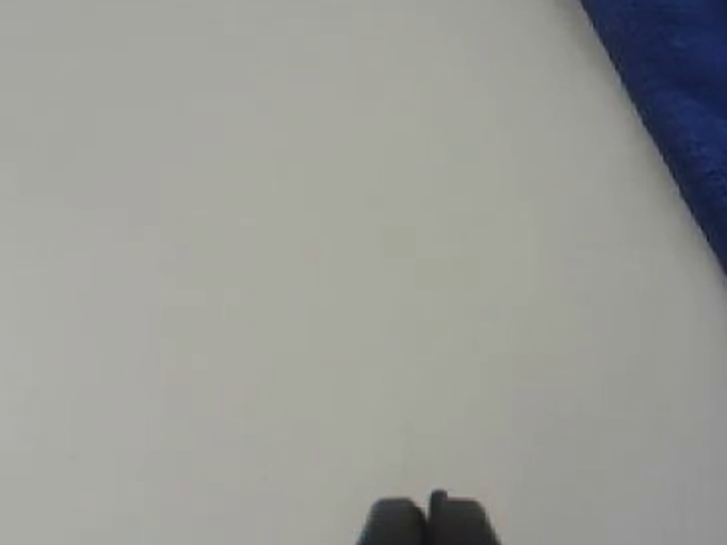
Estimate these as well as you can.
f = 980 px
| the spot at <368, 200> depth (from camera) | 24.1 centimeters |
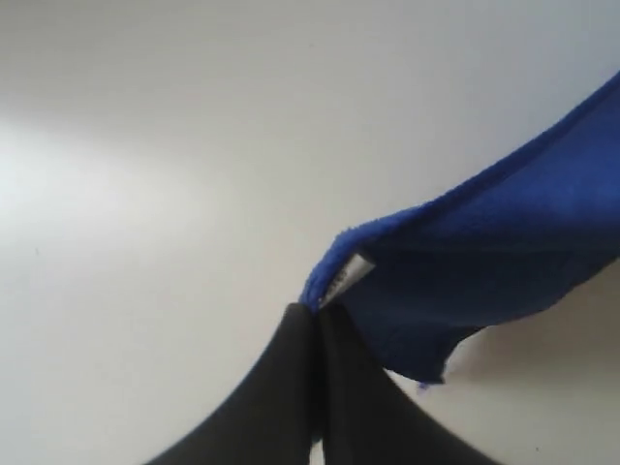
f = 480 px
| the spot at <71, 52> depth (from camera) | 55.3 centimeters |
